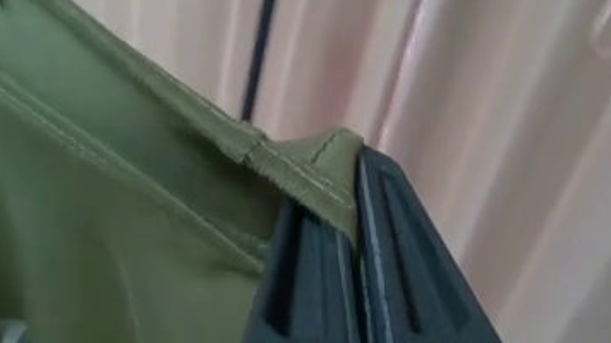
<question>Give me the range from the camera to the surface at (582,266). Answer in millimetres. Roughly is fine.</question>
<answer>781 millimetres</answer>
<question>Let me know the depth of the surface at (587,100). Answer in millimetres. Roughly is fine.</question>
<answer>690 millimetres</answer>
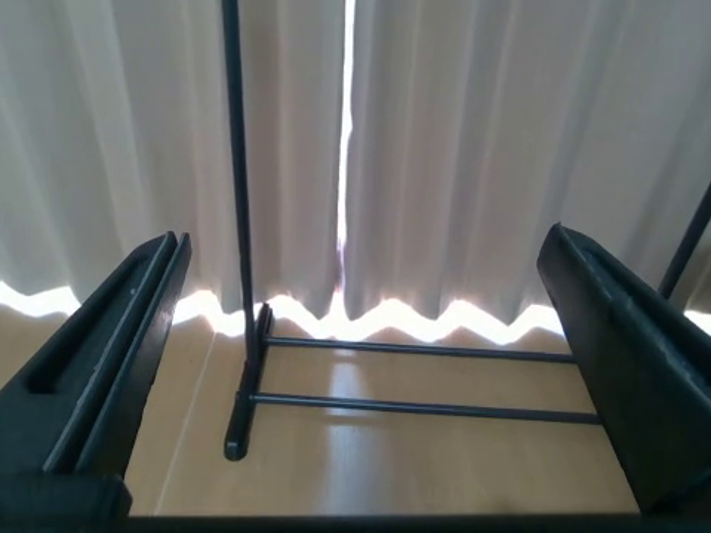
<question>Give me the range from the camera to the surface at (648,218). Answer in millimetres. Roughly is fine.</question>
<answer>1017 millimetres</answer>
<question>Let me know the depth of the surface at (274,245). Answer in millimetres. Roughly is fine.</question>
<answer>1073 millimetres</answer>
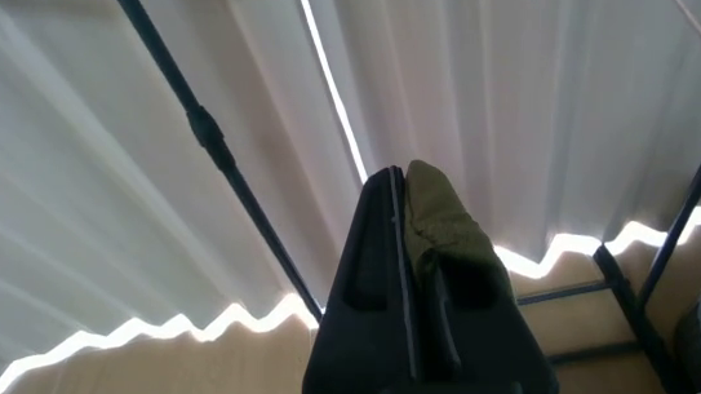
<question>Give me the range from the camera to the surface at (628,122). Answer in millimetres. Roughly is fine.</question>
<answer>841 millimetres</answer>
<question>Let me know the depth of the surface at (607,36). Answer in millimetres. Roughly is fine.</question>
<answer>709 millimetres</answer>
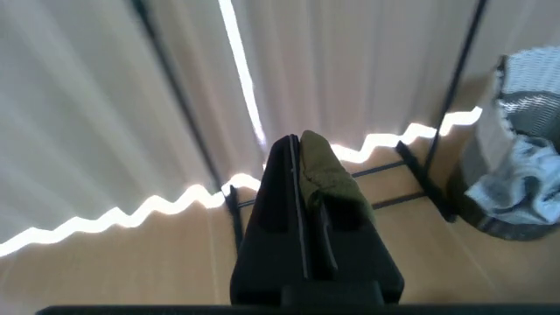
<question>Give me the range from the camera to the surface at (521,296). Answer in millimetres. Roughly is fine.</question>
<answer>816 millimetres</answer>
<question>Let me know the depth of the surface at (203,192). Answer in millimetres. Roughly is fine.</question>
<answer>1194 millimetres</answer>
